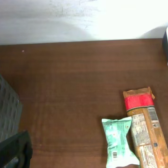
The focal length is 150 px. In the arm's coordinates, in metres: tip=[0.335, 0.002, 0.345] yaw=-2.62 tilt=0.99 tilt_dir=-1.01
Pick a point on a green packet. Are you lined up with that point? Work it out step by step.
Green packet: pixel (117, 142)
Spot straight below the gripper: (113, 164)
Offset right in the image: about 0.013 m
Offset up in the image: about 0.050 m
Image right, in the arm's axes = (cos(yaw), sin(yaw)) = (cos(-2.62), sin(-2.62)) = (-0.867, -0.498)
Image up, in the arm's axes = (-sin(yaw), cos(yaw)) = (0.498, -0.867)
Move = offset right * image right + offset up * image up = 0.013 * (-0.867, -0.498) + 0.050 * (0.498, -0.867) = (0.014, -0.050) m
New position = tip + move = (0.335, 0.002) + (0.014, -0.050) = (0.349, -0.048) m
Distance to move = sqrt(0.014^2 + (-0.050)^2) = 0.052 m
Lined up (within 0.02 m)? 0.052 >= 0.02, so no
